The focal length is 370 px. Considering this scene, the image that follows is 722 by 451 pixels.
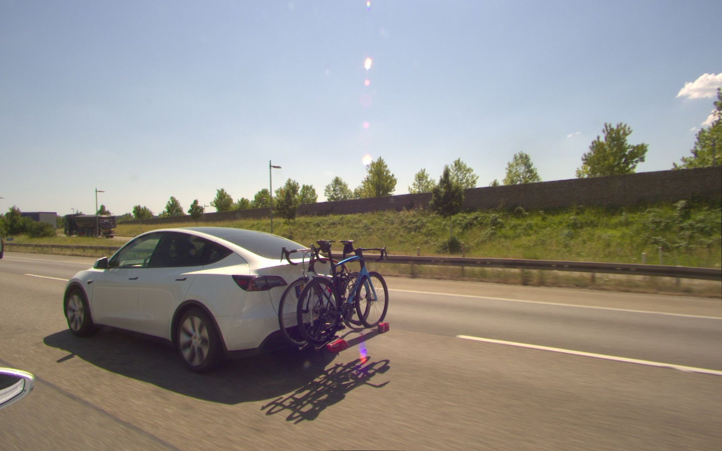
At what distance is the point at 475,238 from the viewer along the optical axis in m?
28.7

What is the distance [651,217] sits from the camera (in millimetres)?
22575

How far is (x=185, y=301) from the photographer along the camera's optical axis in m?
4.20

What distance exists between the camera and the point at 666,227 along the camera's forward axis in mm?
21569

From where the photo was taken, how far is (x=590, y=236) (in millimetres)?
23770

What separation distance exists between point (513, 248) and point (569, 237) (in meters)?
3.66

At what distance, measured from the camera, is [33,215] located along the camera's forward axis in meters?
58.2

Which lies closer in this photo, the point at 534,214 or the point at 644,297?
the point at 644,297

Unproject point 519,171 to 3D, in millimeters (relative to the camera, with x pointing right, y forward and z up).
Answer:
(23023, 53691, 8524)

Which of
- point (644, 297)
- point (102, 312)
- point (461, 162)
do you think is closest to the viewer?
point (102, 312)

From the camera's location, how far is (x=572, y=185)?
2718 centimetres

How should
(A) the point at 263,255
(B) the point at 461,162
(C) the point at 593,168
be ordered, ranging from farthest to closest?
(B) the point at 461,162 → (C) the point at 593,168 → (A) the point at 263,255

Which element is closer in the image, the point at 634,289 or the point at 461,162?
the point at 634,289

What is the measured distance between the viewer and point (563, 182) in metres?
27.6

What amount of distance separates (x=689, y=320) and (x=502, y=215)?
23403 mm

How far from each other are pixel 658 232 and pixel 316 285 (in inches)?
993

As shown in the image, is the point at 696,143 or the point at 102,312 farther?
the point at 696,143

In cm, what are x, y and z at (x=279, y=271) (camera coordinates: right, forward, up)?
(-83, 374, -38)

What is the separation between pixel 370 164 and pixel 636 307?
44494 millimetres

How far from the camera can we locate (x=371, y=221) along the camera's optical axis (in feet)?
122

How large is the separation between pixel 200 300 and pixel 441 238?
27685mm

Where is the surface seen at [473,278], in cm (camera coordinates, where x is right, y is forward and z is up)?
(380, 1255, -150)

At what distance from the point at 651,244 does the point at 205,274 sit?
997 inches
